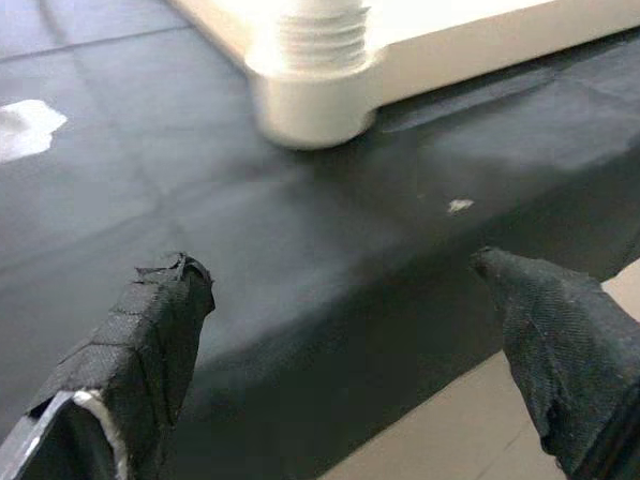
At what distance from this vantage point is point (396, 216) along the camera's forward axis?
0.182 metres

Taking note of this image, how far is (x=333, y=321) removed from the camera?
0.507 ft

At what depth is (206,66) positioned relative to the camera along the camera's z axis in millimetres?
270

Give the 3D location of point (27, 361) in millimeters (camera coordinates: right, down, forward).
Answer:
(-90, 37, 132)

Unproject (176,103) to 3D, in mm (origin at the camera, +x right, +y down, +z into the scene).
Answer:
(-81, -76, 239)

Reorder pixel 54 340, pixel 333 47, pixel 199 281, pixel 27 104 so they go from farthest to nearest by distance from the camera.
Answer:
pixel 27 104
pixel 333 47
pixel 54 340
pixel 199 281

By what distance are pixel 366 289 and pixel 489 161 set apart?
99mm

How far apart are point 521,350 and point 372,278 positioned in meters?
0.078

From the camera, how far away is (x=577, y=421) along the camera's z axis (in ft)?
0.229

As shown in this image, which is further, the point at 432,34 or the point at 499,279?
the point at 432,34

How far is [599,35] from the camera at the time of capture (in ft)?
0.943

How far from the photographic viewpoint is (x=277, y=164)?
0.203 meters

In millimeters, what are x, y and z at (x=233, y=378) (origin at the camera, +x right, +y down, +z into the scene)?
(-28, 44, 138)

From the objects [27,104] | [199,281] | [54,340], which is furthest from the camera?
[27,104]

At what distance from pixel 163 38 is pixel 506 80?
231 mm

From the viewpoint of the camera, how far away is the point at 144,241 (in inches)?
6.61

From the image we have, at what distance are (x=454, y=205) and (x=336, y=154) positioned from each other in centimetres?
6.1

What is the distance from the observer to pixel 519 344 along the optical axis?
8.7 centimetres

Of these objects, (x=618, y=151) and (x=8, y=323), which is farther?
(x=618, y=151)

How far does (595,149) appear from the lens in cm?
21.6

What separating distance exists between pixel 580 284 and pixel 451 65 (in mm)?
196

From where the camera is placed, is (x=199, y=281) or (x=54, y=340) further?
(x=54, y=340)

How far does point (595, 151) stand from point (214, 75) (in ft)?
0.707
